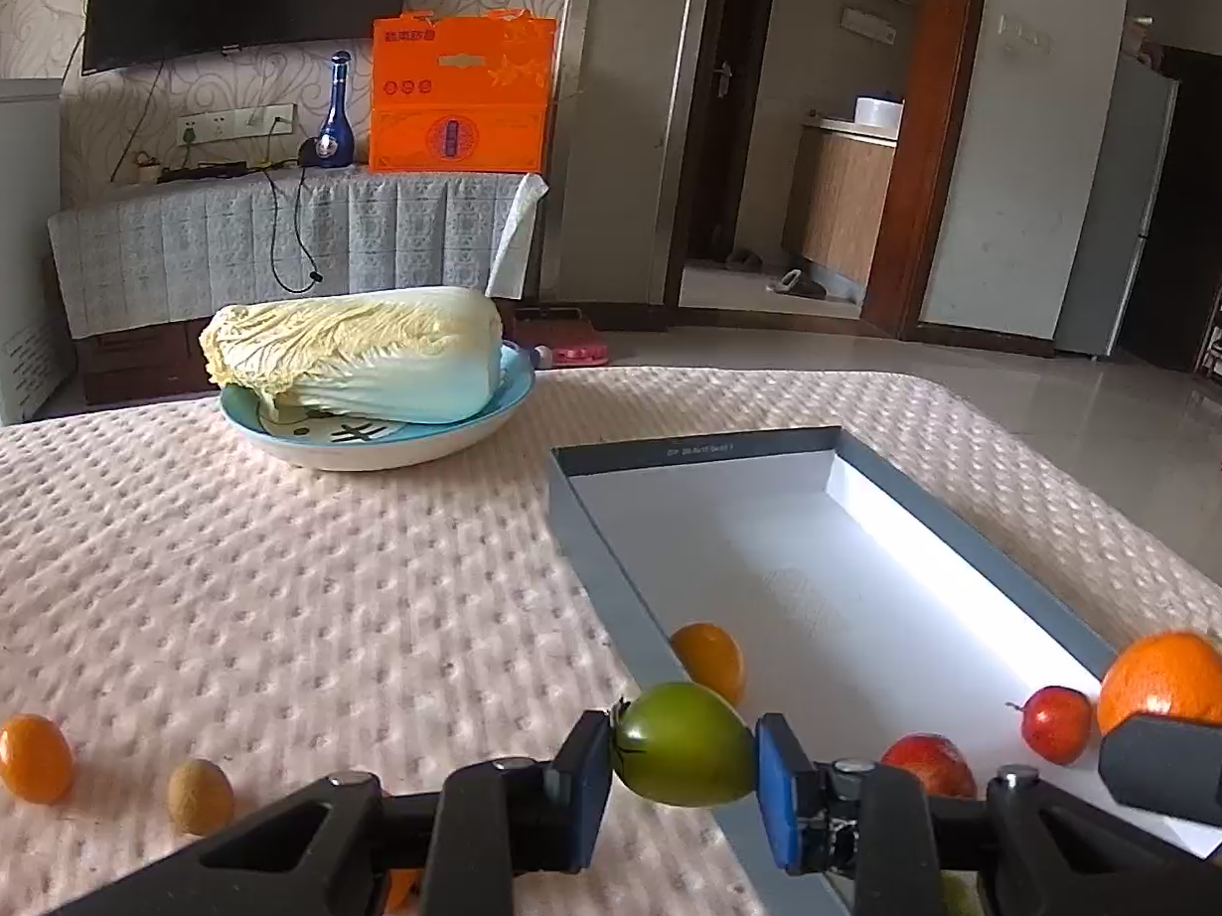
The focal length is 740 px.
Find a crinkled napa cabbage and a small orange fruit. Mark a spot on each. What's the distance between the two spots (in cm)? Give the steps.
Crinkled napa cabbage: at (401, 354), depth ≈ 39.2 cm
Small orange fruit: at (705, 649), depth ≈ 25.8 cm
Offset across the image ≈ 22.4 cm
Depth offset = 39.2 - 25.8 = 13.4 cm
Straight-line distance = √(offset across the image² + depth offset²) = √(22.4² + 13.4²) = 26.1 cm
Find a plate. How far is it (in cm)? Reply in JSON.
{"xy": [401, 447], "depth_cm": 36.4}
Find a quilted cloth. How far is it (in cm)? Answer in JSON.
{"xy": [159, 586], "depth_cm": 28.2}
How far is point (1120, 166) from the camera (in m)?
2.498
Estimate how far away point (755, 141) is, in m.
3.140
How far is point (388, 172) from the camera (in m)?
1.426
